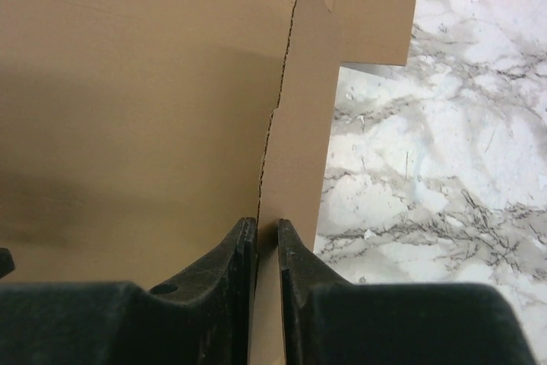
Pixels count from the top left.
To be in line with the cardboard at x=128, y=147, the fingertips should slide 9.6 centimeters left.
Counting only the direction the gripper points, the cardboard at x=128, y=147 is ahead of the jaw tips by 7.9 centimeters.
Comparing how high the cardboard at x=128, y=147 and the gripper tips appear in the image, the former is higher.
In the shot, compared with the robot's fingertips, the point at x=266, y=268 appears lower.
